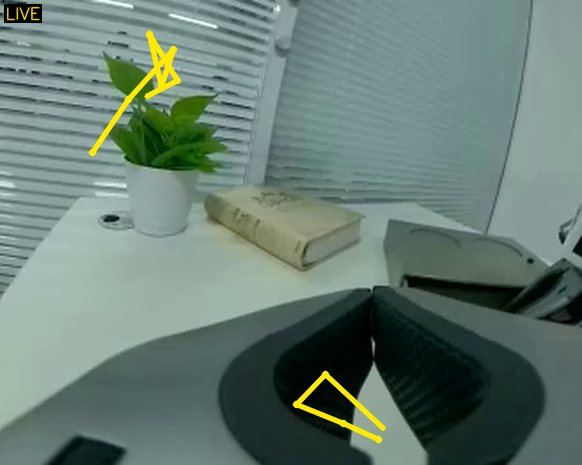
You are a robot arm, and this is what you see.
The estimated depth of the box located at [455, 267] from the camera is 11.1in.
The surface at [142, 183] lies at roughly 13.1in from the camera.
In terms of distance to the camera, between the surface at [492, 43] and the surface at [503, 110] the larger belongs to the surface at [503, 110].
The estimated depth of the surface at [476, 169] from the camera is 32.9in.
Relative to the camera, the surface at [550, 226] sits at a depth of 31.7in.
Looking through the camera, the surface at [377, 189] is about 27.1in away.
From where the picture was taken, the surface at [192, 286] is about 11.6in away.
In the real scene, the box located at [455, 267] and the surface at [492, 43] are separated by 37.0in, point to point.
